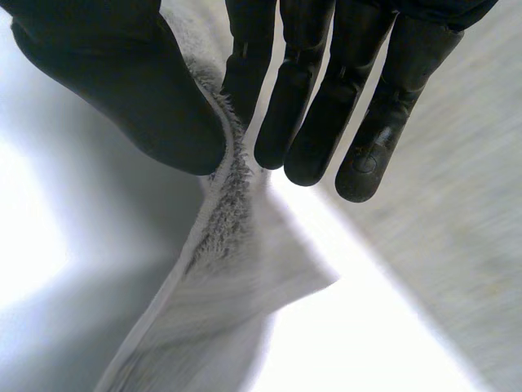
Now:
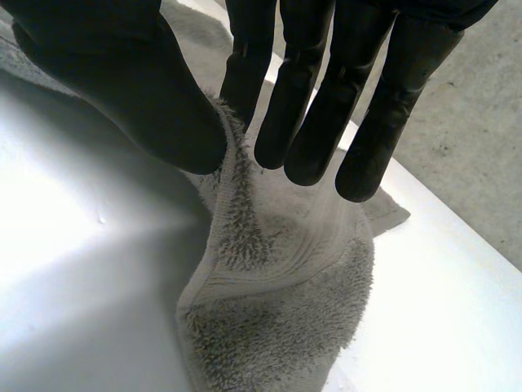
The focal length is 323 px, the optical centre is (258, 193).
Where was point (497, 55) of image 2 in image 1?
[432, 135]
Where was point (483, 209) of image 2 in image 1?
[412, 275]
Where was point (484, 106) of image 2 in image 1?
[419, 179]
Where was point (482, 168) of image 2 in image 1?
[414, 236]
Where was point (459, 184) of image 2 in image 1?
[393, 248]
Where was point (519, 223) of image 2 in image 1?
[441, 292]
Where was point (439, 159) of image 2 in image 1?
[377, 222]
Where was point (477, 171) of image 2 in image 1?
[409, 238]
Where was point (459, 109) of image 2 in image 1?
[398, 178]
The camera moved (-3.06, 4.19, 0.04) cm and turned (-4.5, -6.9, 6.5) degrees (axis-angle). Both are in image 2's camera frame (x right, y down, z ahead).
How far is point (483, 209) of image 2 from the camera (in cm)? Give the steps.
Match in image 1: (412, 275)
Lens distortion: small
Without the rotation = (412, 275) rotated by (4.5, 6.9, -6.5) degrees = (468, 232)
Disparity in y = 232 - 209 = 23 px
Pixels from centre = 232 - 193 = 39 px
Depth = (focal length * move down - pixels from centre * move ahead) / disparity = (323 * 4.19 - 39 * 0.04) / 23 = (1353.37 - 1.56) / 23 = 1351.81 / 23 = 58.8 cm
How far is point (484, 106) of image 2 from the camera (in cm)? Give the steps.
Match in image 1: (419, 179)
Lens distortion: small
Without the rotation = (419, 179) rotated by (4.5, 6.9, -6.5) degrees = (468, 130)
Disparity in y = 130 - 106 = 24 px
Pixels from centre = 130 - 193 = -63 px
Depth = (focal length * move down - pixels from centre * move ahead) / disparity = (323 * 4.19 - (-63) * 0.04) / 24 = (1353.37 - (-2.52)) / 24 = 1355.89 / 24 = 56.5 cm
